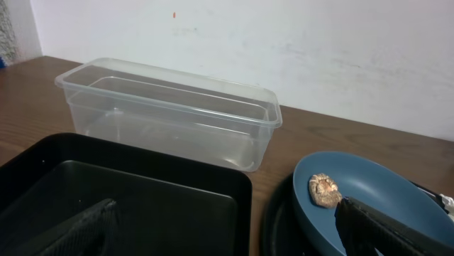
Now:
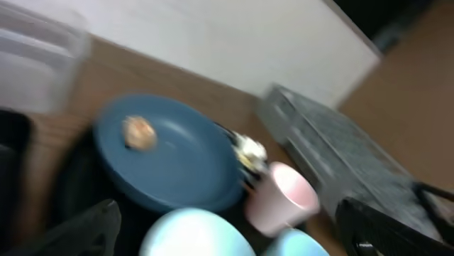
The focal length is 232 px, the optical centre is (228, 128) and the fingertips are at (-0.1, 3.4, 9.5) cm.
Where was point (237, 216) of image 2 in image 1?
out of view
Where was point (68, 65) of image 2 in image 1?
[262, 133]
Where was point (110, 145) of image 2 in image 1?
[301, 202]
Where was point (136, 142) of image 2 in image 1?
[323, 201]
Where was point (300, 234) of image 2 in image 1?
out of view
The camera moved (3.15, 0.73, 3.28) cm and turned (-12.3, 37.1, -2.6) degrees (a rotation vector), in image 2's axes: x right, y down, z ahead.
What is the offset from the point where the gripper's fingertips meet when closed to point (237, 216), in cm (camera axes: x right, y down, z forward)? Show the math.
Same point in image 1: out of view, so can't triangulate
Depth ≈ 33.4 cm
Right of the camera = (x - centre x) × depth / focal length = (237 - 228) × 33.4 / 232 = 1.3 cm
Down from the camera = (y - centre y) × depth / focal length = (216 - 128) × 33.4 / 232 = 12.7 cm
From the fingertips = (right, down, depth) - fingertips = (1.3, 12.7, 33.4) - (-0.1, 3.4, 9.5) = (1.4, 9.3, 23.9) cm
If I closed now, would that point be between the fingertips? no
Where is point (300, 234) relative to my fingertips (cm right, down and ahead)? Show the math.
Same point in image 1: out of view, so can't triangulate
Depth ≈ 24.1 cm
Right of the camera = (x - centre x) × depth / focal length = (300 - 228) × 24.1 / 232 = 7.5 cm
Down from the camera = (y - centre y) × depth / focal length = (234 - 128) × 24.1 / 232 = 11.0 cm
From the fingertips = (right, down, depth) - fingertips = (7.5, 11.0, 24.1) - (-0.1, 3.4, 9.5) = (7.6, 7.6, 14.6) cm
If I closed now, would that point be between the fingertips? no
